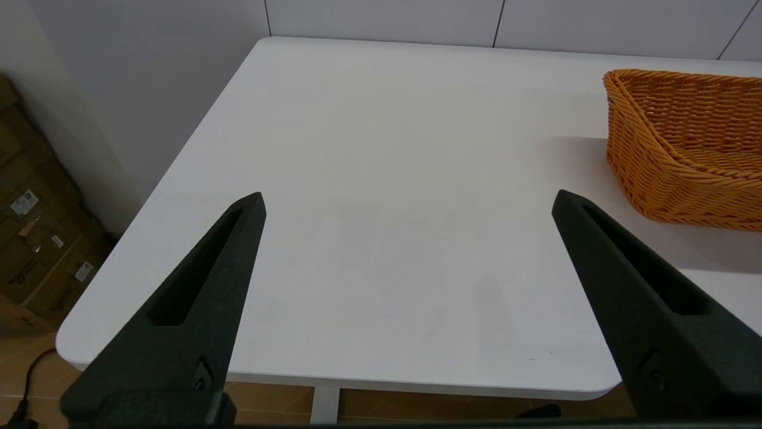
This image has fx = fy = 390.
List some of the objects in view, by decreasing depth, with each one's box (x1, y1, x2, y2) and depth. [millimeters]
- brown cardboard box: [0, 220, 111, 331]; 949 mm
- brown cardboard box: [0, 157, 78, 245]; 921 mm
- brown cardboard box: [0, 208, 87, 304]; 877 mm
- brown cardboard box: [0, 138, 52, 201]; 829 mm
- brown cardboard box: [0, 107, 42, 166]; 829 mm
- brown wicker basket: [604, 69, 762, 232]; 465 mm

